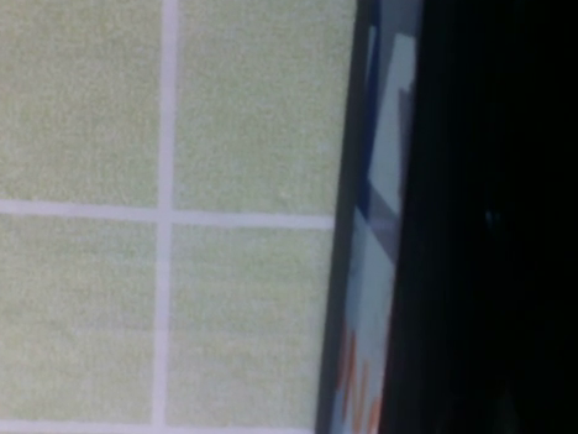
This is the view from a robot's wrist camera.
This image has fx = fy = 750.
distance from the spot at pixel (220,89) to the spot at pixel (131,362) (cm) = 5.7
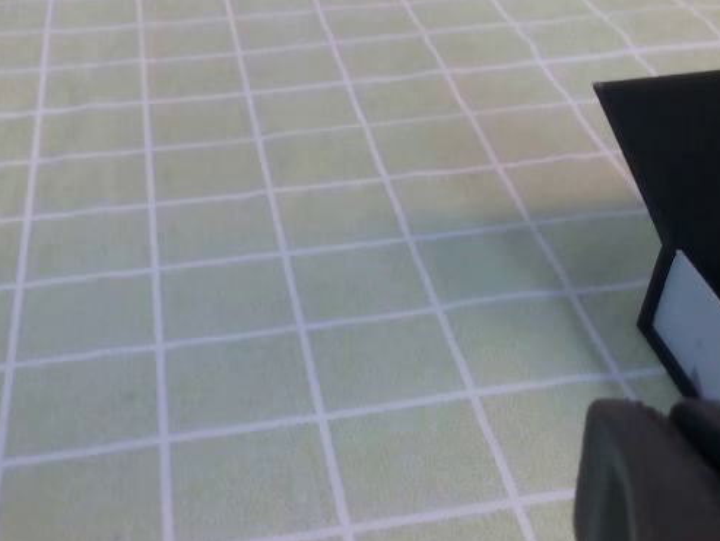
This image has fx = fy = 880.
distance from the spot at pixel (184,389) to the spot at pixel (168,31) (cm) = 25.3
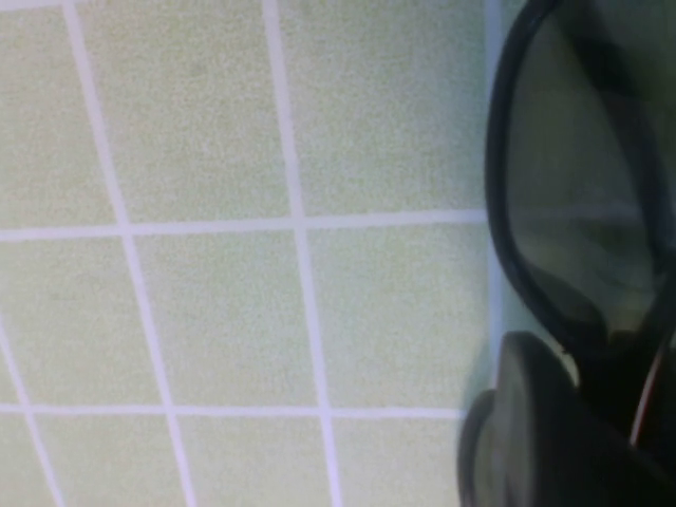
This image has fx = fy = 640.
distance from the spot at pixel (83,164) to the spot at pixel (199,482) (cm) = 9.1
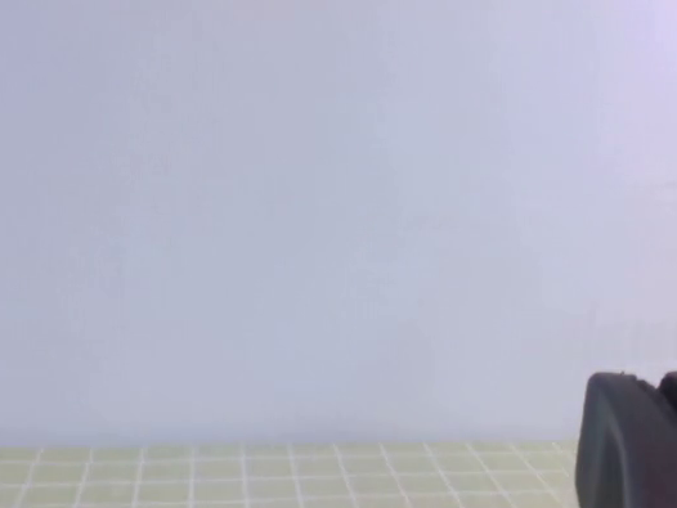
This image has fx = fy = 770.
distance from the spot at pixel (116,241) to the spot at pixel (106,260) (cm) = 2.2
